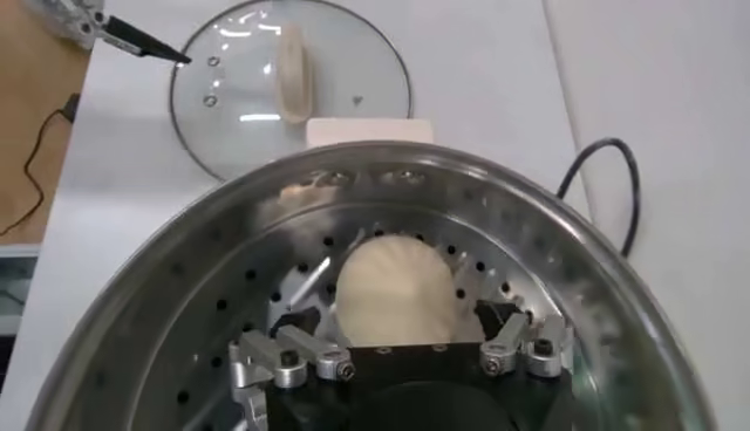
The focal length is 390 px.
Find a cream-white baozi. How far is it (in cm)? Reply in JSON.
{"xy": [395, 291], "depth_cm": 20.6}
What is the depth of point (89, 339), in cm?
16.1
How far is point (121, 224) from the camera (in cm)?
39.0
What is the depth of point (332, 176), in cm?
21.9
